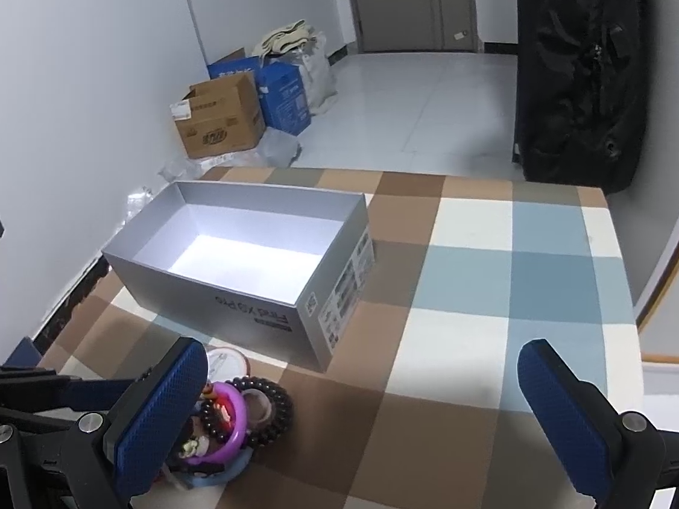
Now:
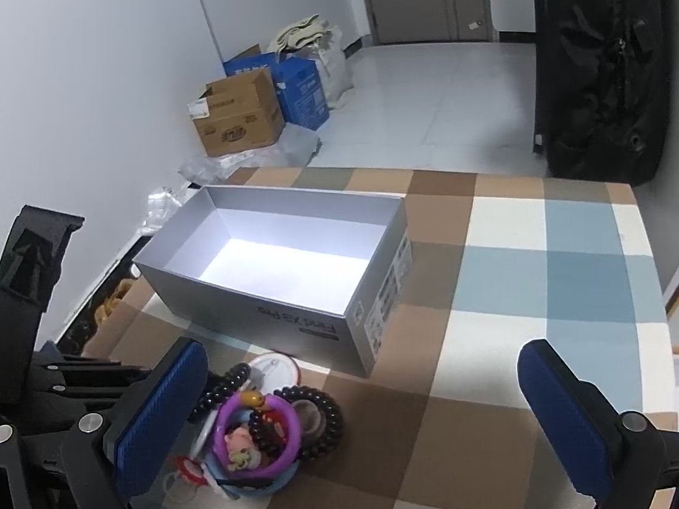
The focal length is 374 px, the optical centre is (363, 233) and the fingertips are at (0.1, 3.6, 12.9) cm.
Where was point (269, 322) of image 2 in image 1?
[226, 312]
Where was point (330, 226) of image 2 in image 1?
[291, 221]
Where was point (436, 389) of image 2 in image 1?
[392, 386]
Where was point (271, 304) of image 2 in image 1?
[226, 293]
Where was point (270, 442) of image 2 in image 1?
[219, 429]
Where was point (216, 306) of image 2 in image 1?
[179, 297]
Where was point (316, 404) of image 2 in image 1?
[267, 394]
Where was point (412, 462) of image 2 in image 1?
[365, 458]
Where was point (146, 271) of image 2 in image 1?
[115, 262]
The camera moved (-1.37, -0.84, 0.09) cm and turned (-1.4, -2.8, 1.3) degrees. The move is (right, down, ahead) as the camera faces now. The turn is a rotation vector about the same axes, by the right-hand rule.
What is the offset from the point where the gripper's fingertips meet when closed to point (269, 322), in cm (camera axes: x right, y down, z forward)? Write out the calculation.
Same point in image 1: (226, 312)
Lens distortion: too large to triangulate
Depth: about 20.3 cm
Right of the camera: about -5.4 cm
Down from the camera: about 5.0 cm
From the fingertips = (right, down, depth) - fingertips = (-5.4, 5.0, 20.3) - (0.1, 3.6, 12.9) = (-5.5, 1.4, 7.4) cm
Between the fingers? no
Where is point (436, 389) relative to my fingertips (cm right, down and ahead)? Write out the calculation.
Same point in image 1: (392, 386)
Lens distortion: too large to triangulate
Depth: about 19.4 cm
Right of the camera: about 4.1 cm
Down from the camera: about 8.8 cm
From the fingertips = (right, down, depth) - fingertips = (4.1, 8.8, 19.4) - (0.1, 3.6, 12.9) = (4.0, 5.2, 6.5) cm
Between the fingers? no
